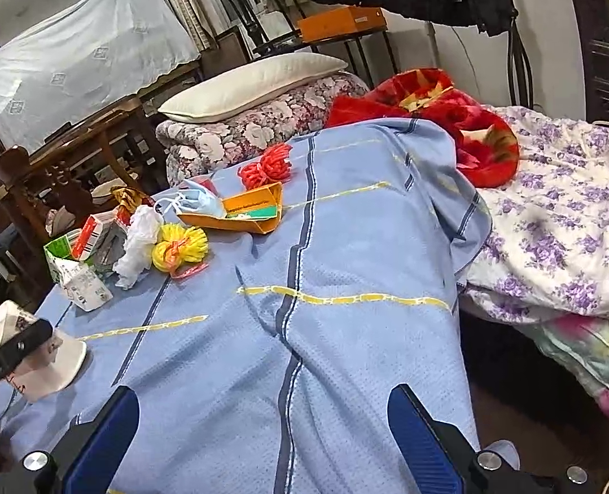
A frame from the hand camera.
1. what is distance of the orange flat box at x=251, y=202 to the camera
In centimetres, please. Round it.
roughly 35cm
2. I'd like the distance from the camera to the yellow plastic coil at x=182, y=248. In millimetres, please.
roughly 311mm
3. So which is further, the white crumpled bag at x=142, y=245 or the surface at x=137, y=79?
the surface at x=137, y=79
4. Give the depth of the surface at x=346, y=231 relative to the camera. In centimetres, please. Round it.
roughly 29cm
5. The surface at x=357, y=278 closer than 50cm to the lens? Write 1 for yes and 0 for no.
1
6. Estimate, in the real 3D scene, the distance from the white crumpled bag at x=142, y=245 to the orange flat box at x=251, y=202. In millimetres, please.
roughly 117mm
